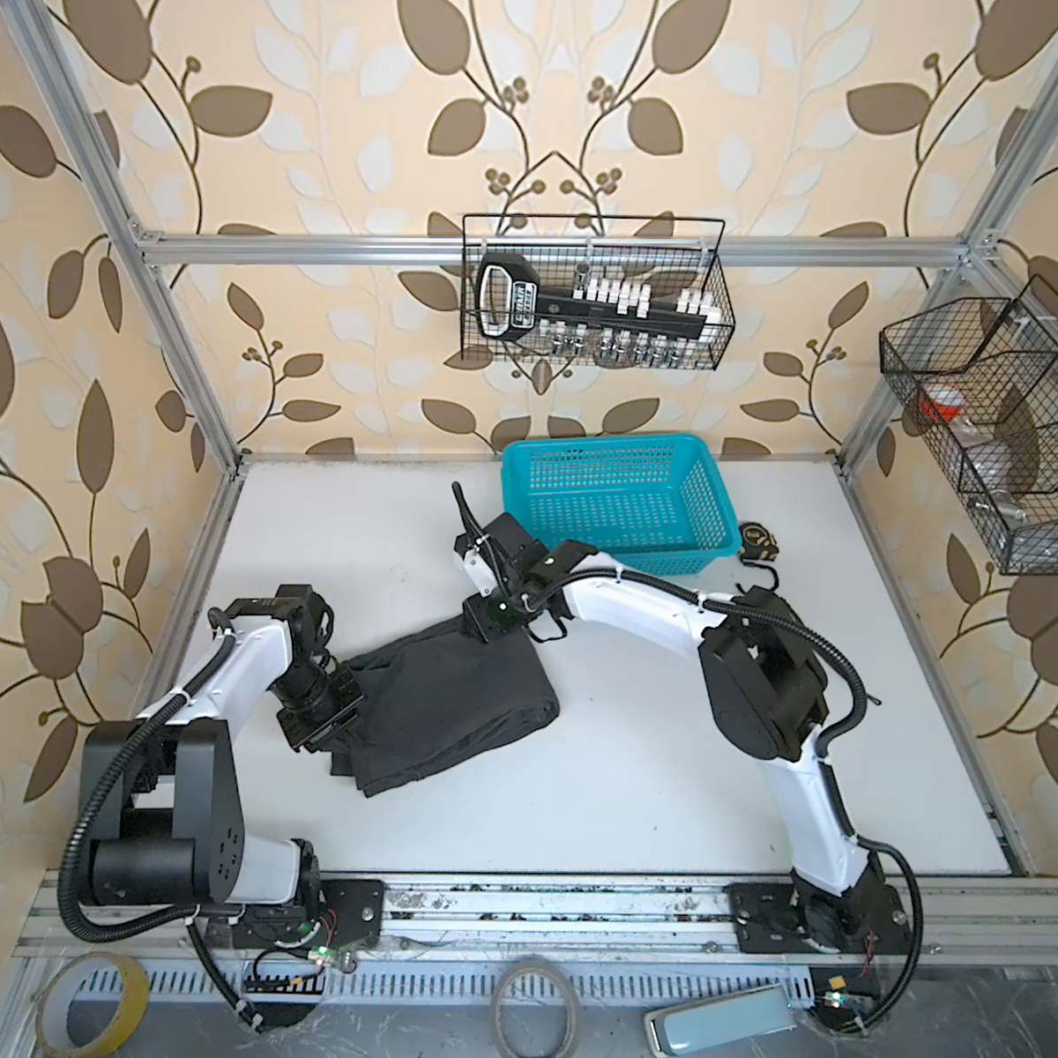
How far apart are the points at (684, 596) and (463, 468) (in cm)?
68.4
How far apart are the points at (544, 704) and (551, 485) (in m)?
0.442
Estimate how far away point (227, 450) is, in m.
1.234
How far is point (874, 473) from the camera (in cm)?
120.7
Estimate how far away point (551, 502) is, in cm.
116.7
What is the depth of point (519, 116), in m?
0.819
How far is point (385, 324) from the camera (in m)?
1.038
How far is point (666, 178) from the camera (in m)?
0.872
